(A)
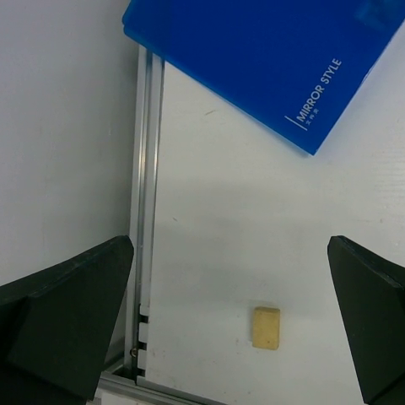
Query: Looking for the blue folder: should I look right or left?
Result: Right
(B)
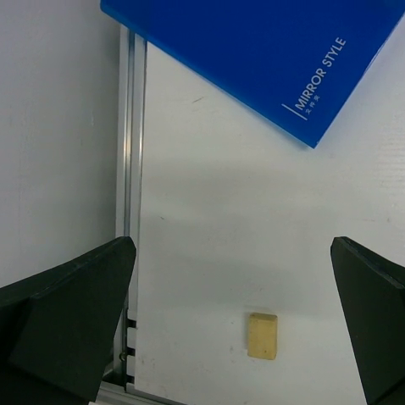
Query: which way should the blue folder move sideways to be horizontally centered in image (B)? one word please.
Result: Left
